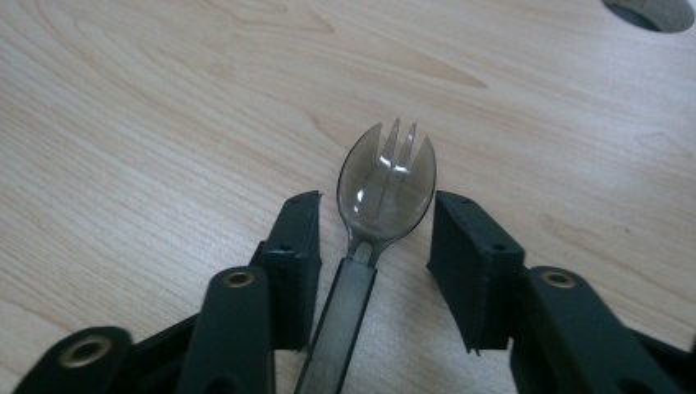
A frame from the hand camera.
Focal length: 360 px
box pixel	No box in view.
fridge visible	No.
the smoke-grey translucent spork z distance from camera (metres)	0.110
point-to-point distance the spot at (266,105)–the spot at (547,229) (metres)	0.110
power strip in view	No.
